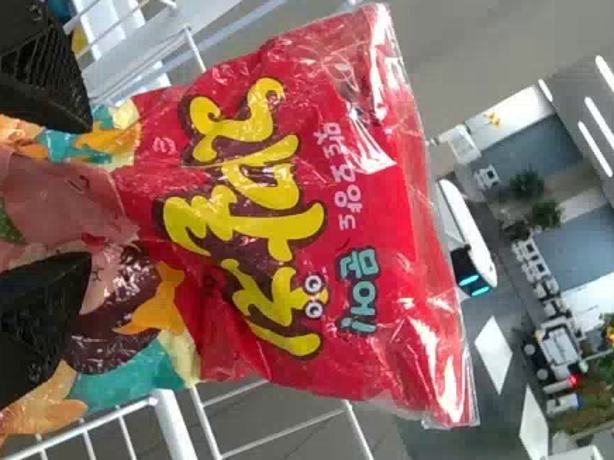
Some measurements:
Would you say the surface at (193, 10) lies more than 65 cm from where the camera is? nope
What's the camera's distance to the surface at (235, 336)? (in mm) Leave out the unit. 210
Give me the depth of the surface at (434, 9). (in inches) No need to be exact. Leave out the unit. 49
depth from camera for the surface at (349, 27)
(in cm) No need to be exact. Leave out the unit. 24
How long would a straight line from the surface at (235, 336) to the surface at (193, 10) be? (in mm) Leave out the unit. 181
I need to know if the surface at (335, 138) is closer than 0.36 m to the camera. yep
